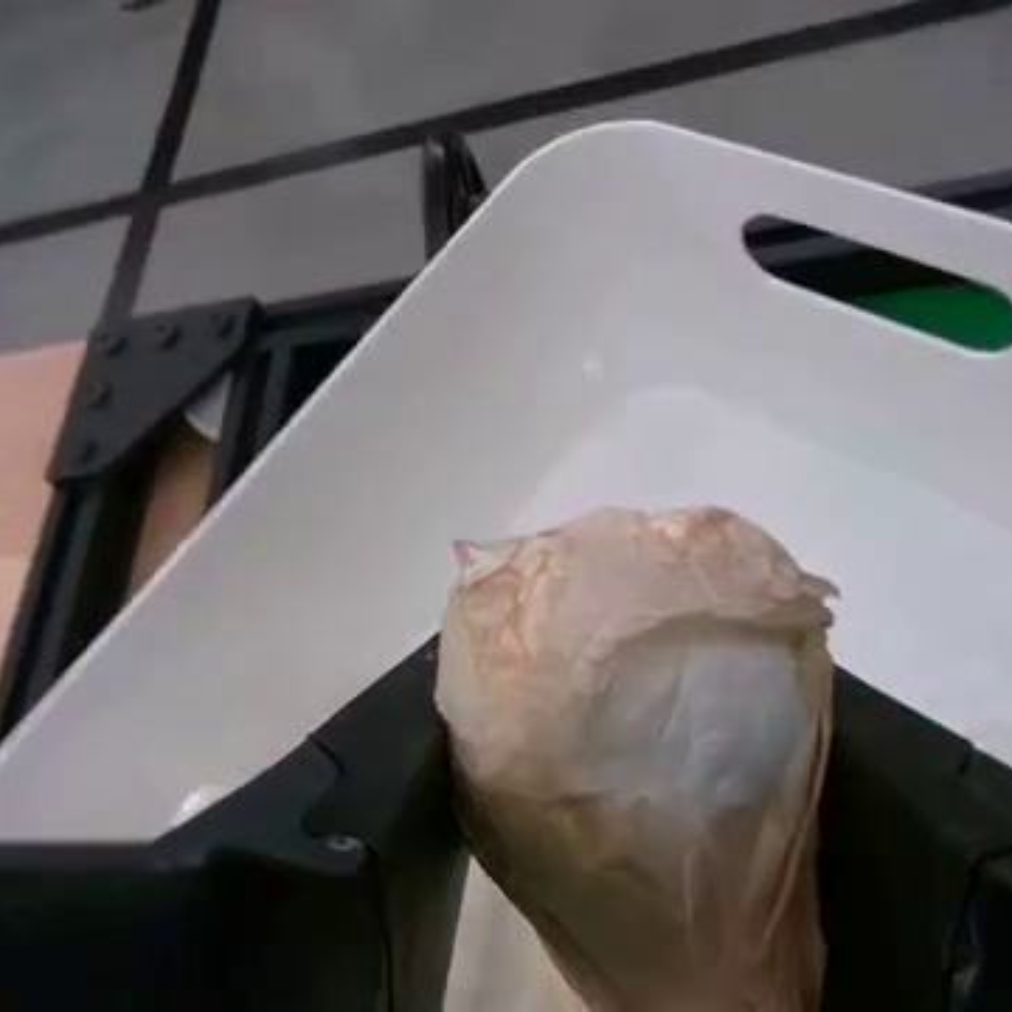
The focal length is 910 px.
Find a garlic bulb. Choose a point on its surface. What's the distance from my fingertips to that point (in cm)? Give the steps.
Where the fingertips would meet: pixel (584, 674), depth ≈ 11.0 cm
Garlic bulb: pixel (647, 715), depth ≈ 7.5 cm
Forward = object depth - fingertip depth = 7.5 - 11.0 = -3.5 cm
Right of the fingertips ≈ 0.2 cm
Down from the fingertips ≈ -0.3 cm
Distance = √(forward² + right² + down²) = √((-3.5)² + 0.2² + (-0.3)²) = 3.5 cm
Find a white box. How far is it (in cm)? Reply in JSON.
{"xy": [943, 535], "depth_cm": 20.6}
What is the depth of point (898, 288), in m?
0.26
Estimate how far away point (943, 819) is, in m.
0.06
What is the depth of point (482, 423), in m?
0.22
